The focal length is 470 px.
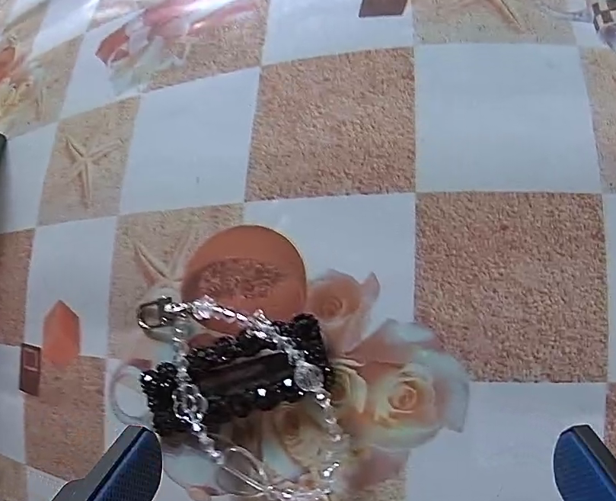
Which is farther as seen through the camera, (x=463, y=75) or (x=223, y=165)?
(x=223, y=165)

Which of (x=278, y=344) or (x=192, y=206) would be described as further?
(x=192, y=206)

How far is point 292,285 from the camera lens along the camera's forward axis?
168mm

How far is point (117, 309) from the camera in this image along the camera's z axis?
194mm

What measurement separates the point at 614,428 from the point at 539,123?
4.32 inches

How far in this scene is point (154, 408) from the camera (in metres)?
0.173

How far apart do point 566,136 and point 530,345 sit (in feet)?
0.250

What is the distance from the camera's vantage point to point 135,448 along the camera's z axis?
0.314 feet

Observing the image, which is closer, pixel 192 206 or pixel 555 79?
pixel 555 79

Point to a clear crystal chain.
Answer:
(247,379)

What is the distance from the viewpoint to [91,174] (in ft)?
0.717

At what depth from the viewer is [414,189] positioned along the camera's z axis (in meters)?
0.161

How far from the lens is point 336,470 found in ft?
0.487

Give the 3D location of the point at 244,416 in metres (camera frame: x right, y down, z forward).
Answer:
(-0.024, 0.058, 0.158)

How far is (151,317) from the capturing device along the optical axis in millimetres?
187

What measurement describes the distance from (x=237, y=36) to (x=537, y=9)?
5.29 inches

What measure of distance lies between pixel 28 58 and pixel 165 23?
0.448 feet

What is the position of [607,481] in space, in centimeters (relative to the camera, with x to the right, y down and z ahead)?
(5.8, 4.5, 7.0)
